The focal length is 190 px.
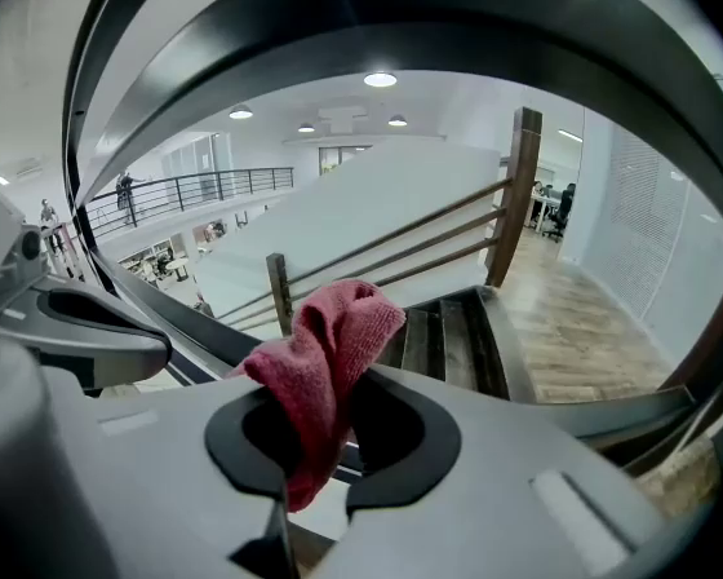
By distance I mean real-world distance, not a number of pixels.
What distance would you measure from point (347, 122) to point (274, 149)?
2.908 m

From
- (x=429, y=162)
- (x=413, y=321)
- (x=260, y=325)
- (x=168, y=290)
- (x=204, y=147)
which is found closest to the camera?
(x=429, y=162)

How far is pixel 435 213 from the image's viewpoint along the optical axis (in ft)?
3.993

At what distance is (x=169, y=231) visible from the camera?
280.8 cm

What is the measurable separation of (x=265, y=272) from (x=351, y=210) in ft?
3.984

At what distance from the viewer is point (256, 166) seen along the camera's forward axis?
16.026 feet

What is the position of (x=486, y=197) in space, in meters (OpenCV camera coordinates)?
(0.824, -0.573, 1.084)

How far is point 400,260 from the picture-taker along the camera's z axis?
1.475 m

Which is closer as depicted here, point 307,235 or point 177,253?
point 307,235

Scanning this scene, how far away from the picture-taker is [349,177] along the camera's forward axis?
1.272 m

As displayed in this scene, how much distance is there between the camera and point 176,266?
507.2cm

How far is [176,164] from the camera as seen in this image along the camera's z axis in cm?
433.2

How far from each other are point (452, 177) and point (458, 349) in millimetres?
1046

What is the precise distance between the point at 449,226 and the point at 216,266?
276.9 cm

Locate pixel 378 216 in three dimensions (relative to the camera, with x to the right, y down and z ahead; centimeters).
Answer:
(13.4, -52.8, 135.7)

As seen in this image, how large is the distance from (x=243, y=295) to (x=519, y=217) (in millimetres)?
2900

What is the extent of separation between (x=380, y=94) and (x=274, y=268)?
509.0 centimetres

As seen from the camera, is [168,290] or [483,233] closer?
[483,233]

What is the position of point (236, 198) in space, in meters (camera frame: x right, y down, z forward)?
(-3.428, -2.478, 4.373)

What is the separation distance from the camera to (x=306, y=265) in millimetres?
1759

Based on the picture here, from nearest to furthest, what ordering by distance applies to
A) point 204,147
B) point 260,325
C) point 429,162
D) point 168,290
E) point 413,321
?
1. point 429,162
2. point 413,321
3. point 260,325
4. point 204,147
5. point 168,290

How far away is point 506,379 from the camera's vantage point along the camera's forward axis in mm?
709

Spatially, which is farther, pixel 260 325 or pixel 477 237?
pixel 260 325
